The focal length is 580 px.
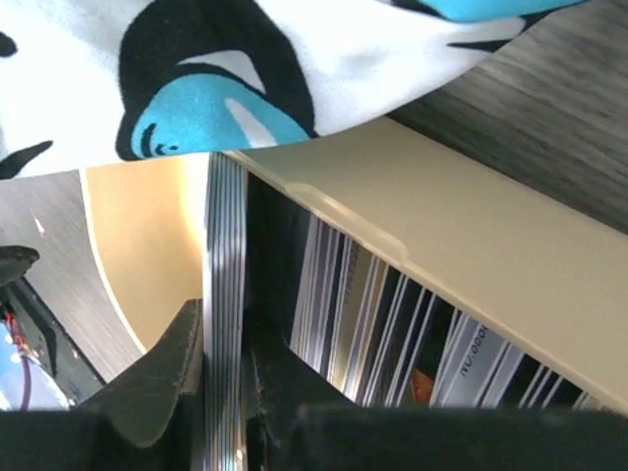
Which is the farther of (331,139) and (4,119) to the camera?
(331,139)

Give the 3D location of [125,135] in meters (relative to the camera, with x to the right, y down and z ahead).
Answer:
(-0.026, -0.014, 0.077)

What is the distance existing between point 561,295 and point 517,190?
0.091 feet

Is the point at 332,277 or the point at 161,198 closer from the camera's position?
the point at 332,277

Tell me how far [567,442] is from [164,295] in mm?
179

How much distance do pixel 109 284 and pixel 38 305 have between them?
12.42 inches

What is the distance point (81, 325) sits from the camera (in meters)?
0.391

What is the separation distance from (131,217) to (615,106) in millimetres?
134

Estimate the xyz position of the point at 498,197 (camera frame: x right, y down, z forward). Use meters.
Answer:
(0.033, -0.007, 0.110)

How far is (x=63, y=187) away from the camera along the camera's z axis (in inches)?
12.06

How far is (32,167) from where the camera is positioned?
0.078 m

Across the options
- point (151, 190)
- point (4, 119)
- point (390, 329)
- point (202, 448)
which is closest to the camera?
point (4, 119)

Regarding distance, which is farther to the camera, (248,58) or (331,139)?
(331,139)

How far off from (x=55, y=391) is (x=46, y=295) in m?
0.149

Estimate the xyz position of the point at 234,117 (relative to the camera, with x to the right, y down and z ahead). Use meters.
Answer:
(-0.011, -0.017, 0.081)

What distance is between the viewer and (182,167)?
181mm

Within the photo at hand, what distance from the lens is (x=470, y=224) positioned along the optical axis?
0.103 metres

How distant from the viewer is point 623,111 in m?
0.105

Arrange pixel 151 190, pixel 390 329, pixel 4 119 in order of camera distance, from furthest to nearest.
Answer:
pixel 151 190, pixel 390 329, pixel 4 119

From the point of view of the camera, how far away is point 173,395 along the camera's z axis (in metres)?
0.082

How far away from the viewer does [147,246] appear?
0.191 m

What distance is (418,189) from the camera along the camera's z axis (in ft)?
0.360
